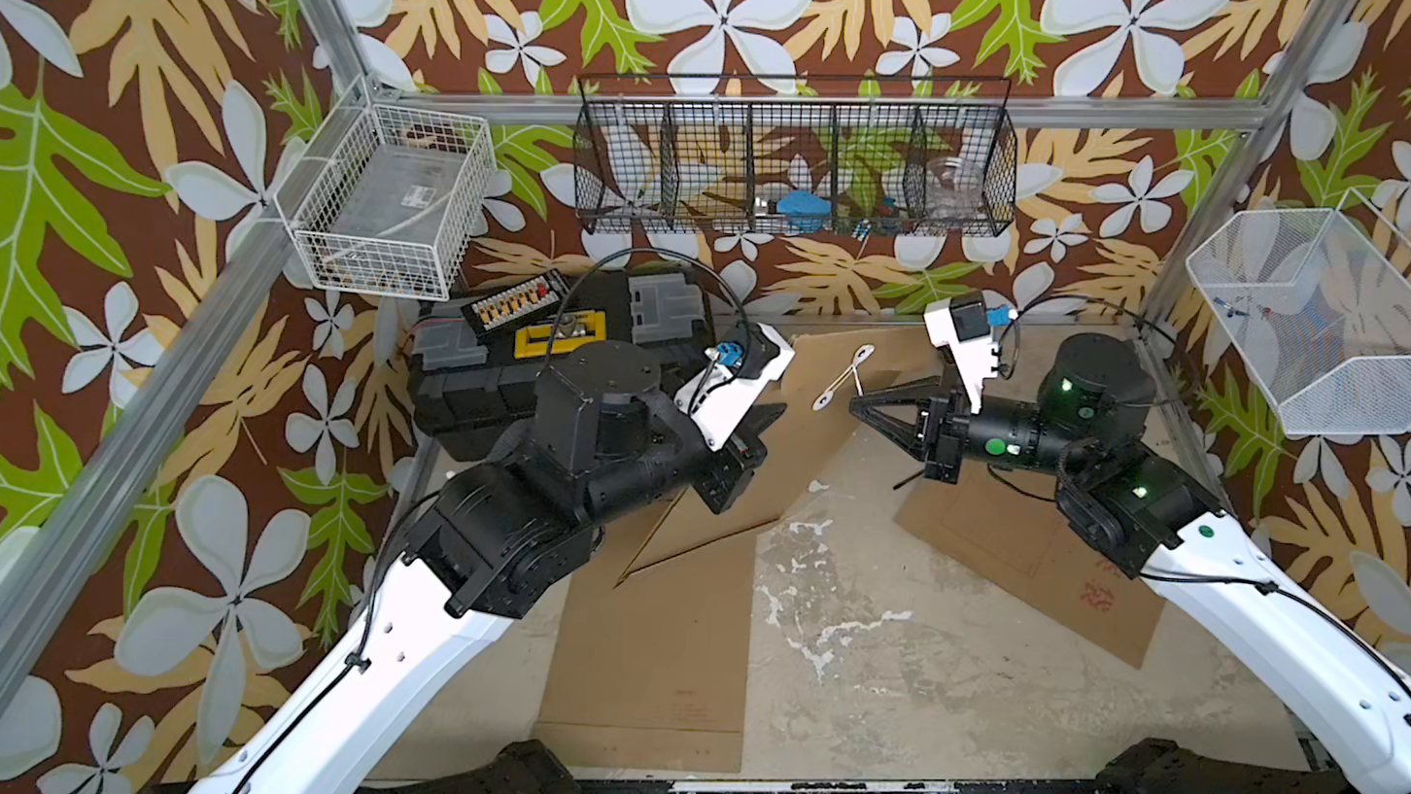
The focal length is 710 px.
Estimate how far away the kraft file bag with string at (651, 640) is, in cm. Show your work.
Edges: (553, 633), (749, 648)
Physical size ≈ 24.7 cm
Apparent size = √((749 − 553)² + (648 − 633)²) = 197 px
Depth = focal length × physical size / apparent size = 710 × 24.7 / 197 = 89.0 cm
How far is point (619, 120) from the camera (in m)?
0.940
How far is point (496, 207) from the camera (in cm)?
109.6
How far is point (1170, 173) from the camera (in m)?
1.049
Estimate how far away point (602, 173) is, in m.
1.001
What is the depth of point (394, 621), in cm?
39.8
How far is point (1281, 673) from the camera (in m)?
0.456
